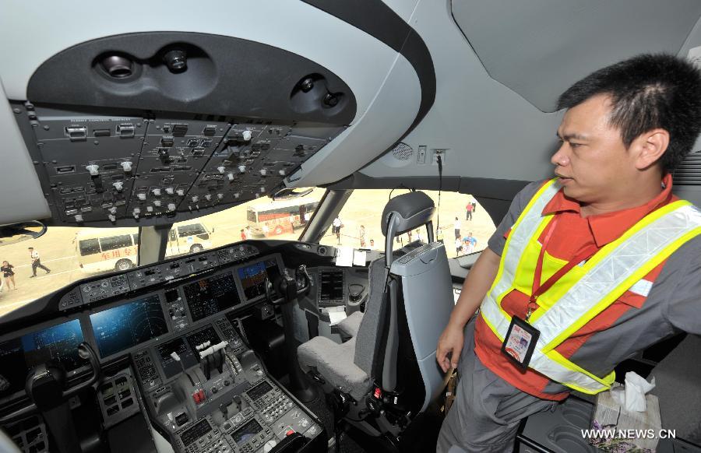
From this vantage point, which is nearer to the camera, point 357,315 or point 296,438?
point 296,438

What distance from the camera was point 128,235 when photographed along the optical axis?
3115 mm

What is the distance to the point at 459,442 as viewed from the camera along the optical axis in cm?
126

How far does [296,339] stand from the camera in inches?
138

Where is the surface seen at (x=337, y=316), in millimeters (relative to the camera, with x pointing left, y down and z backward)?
(139, 972, -3121)

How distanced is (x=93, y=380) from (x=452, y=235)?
3.01 m

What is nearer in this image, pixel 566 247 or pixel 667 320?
pixel 667 320

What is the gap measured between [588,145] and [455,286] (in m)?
2.42

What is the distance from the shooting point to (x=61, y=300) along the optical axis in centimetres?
208

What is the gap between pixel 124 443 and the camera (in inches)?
87.0

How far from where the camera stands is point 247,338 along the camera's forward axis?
3.07 meters

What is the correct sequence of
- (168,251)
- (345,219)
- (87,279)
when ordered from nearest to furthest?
(87,279) → (168,251) → (345,219)

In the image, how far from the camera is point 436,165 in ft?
7.91

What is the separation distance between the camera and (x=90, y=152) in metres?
1.36

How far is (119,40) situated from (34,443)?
2.84m

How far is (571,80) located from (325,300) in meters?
2.81

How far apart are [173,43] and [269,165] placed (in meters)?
1.30

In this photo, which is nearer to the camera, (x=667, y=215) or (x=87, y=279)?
(x=667, y=215)

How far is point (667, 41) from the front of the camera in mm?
1218

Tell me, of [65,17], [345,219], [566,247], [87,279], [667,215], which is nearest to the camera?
[65,17]

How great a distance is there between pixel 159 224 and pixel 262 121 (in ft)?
6.14

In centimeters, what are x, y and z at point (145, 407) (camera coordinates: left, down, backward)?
(156, 138, -220)

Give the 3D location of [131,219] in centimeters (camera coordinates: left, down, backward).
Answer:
(193, -6, -255)
